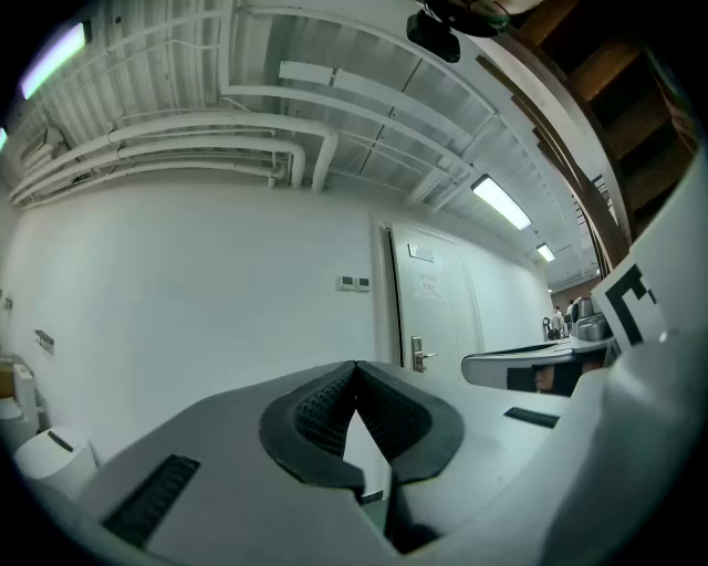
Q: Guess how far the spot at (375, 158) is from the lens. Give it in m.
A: About 1.381 m
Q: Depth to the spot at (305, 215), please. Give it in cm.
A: About 117.2 cm
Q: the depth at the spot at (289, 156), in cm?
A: About 99.3 cm
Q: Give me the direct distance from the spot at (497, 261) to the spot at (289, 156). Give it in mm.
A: About 2982 mm
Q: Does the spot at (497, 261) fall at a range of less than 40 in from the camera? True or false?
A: False
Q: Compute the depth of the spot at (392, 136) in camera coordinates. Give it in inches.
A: About 45.3 in
